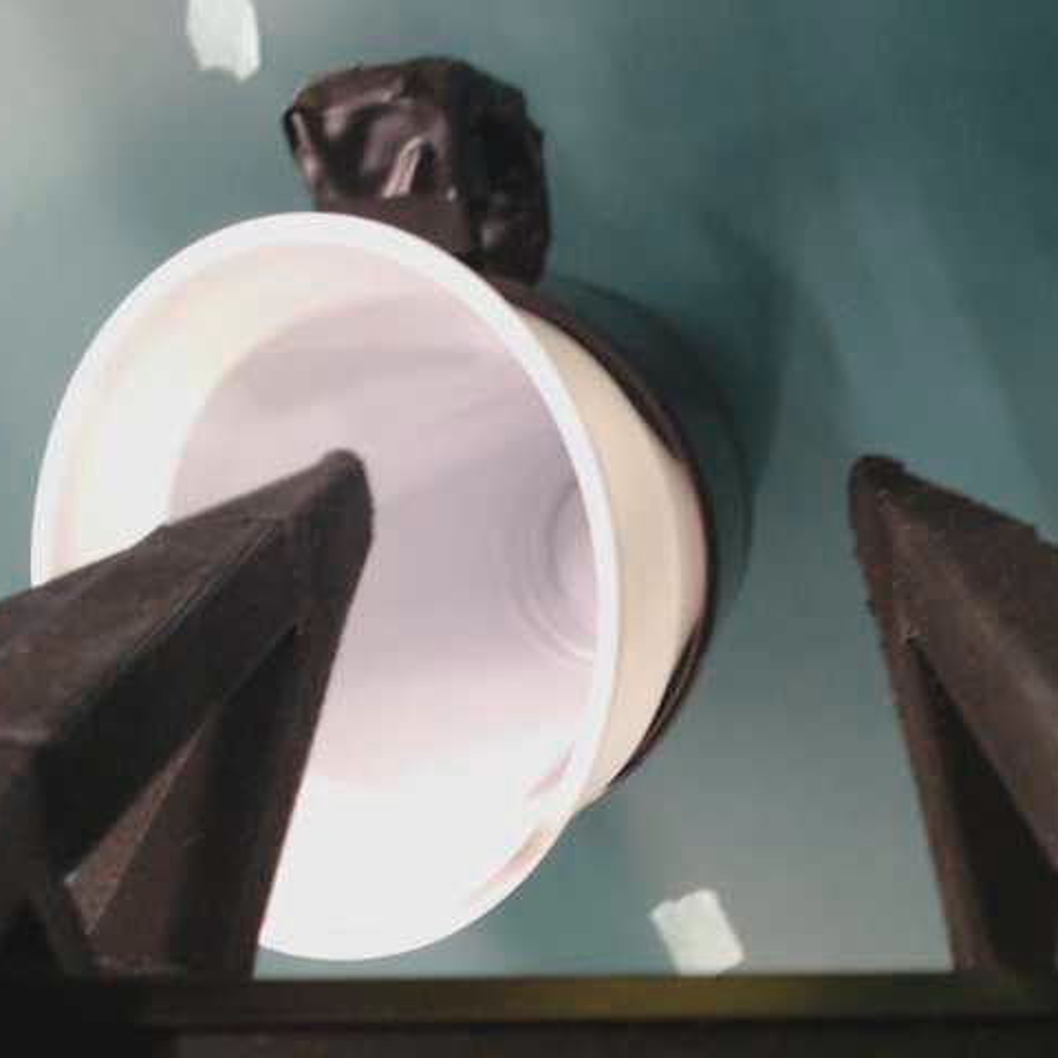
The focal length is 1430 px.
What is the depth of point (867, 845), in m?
0.245
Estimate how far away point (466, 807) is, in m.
0.184
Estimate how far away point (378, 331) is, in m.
0.182
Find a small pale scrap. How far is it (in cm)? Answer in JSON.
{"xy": [693, 924], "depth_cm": 25.2}
